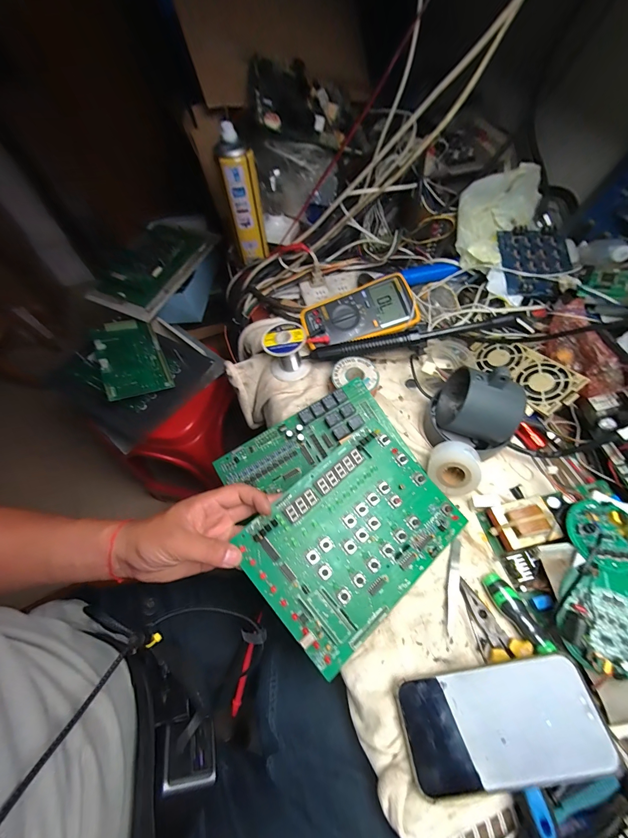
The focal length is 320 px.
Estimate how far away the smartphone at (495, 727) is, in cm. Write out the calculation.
Edges: (409, 750), (601, 714)
Actual size parallel to the image plane ≈ 17.0 cm
Size in the image = √((601 − 409)² + (750 − 714)²) = 195 px
Distance from the camera = focal length × actual size ÷ size in the image = 320 × 17.0 ÷ 195 = 27.9 cm
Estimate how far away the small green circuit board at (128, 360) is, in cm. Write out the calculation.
Edges: (122, 320), (142, 396)
Actual size parallel to the image plane ≈ 16.2 cm
Size in the image = √((142 − 122)² + (396 − 320)²) = 79 px
Distance from the camera = focal length × actual size ÷ size in the image = 320 × 16.2 ÷ 79 = 65.6 cm
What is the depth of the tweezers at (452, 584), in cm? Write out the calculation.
Edges: (456, 538), (449, 643)
Actual size parallel to the image plane ≈ 11.6 cm
Size in the image = √((456 − 449)² + (643 − 538)²) = 105 px
Distance from the camera = focal length × actual size ÷ size in the image = 320 × 11.6 ÷ 105 = 35.4 cm
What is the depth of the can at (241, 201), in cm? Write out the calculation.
Edges: (224, 119), (260, 259)
Actual size parallel to the image plane ≈ 26.2 cm
Size in the image = √((260 − 224)² + (259 − 119)²) = 145 px
Distance from the camera = focal length × actual size ÷ size in the image = 320 × 26.2 ÷ 145 = 57.8 cm
